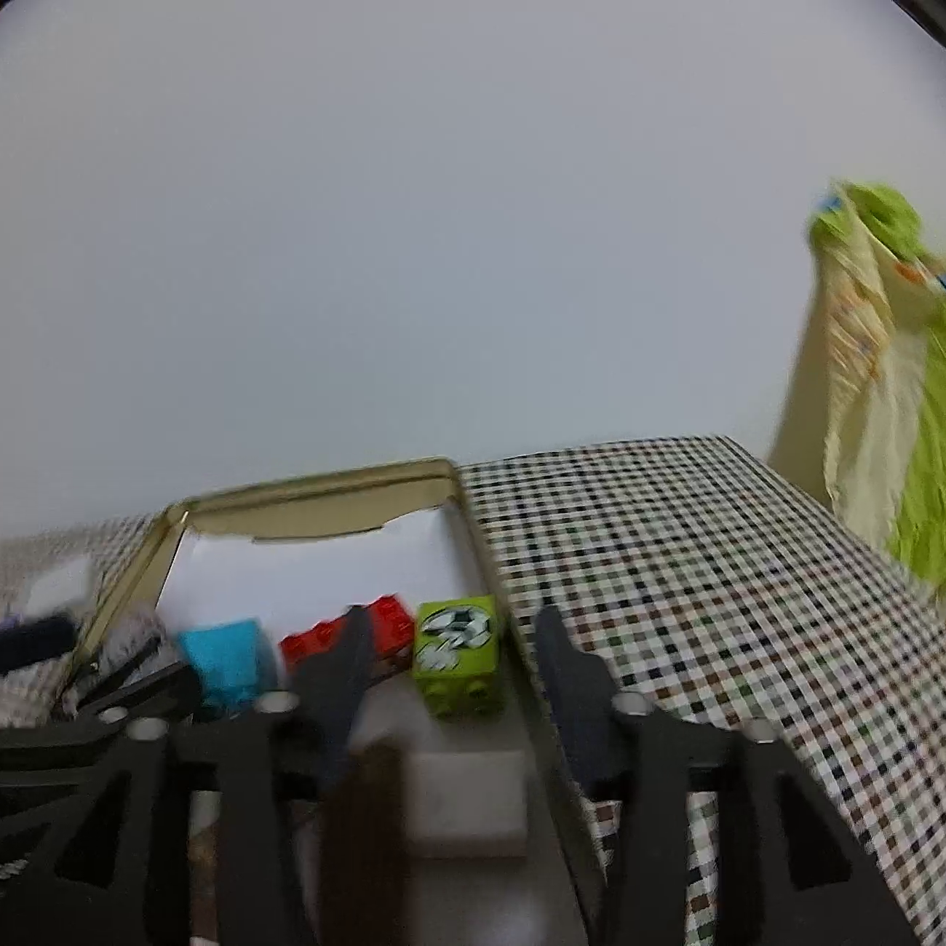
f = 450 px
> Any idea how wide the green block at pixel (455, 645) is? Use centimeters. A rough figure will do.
3 centimeters
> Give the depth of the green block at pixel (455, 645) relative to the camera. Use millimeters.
160 millimeters
